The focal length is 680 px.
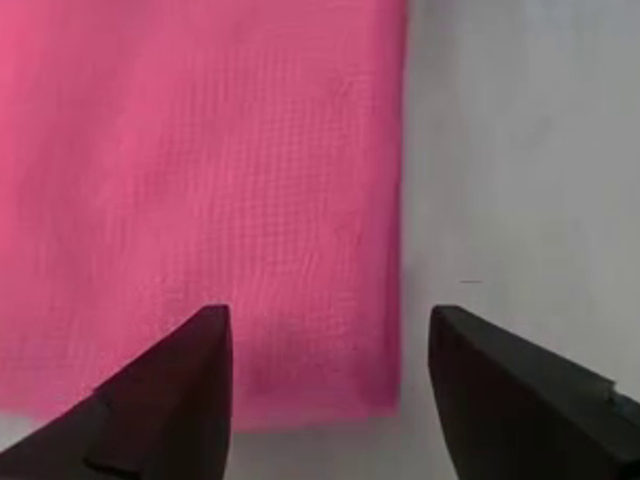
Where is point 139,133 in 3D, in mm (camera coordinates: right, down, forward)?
(-35, -20, 128)

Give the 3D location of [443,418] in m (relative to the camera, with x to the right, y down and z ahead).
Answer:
(0.018, 0.027, 0.103)

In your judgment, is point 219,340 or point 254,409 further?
point 254,409

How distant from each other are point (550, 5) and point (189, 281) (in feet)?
0.295

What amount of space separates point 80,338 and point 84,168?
0.106 ft

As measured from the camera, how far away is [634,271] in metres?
0.123

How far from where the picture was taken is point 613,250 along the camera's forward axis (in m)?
0.125

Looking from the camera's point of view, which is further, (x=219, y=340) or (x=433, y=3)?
(x=433, y=3)

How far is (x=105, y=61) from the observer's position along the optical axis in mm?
133

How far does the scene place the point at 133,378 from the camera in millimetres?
75

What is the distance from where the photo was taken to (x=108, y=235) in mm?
123

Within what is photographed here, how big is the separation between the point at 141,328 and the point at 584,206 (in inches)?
3.26

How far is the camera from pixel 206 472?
3.21 inches

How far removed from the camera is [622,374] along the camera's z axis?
11.8cm

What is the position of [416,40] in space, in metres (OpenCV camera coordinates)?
(0.019, -0.040, 0.137)

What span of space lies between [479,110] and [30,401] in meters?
0.099

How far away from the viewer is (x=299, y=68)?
0.131 m

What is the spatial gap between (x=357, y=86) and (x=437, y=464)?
69 millimetres

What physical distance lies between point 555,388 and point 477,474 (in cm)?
2.0

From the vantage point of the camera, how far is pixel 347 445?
11.6 cm
